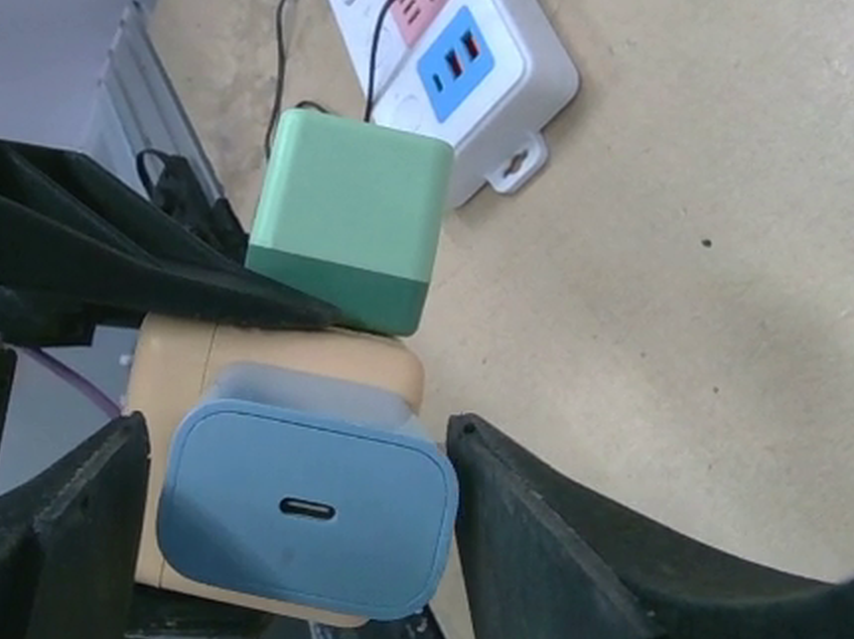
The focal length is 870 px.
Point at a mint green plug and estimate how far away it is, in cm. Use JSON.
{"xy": [344, 243], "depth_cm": 18.5}
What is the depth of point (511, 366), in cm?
32.7
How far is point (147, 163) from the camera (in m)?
0.633
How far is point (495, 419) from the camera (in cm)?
33.1
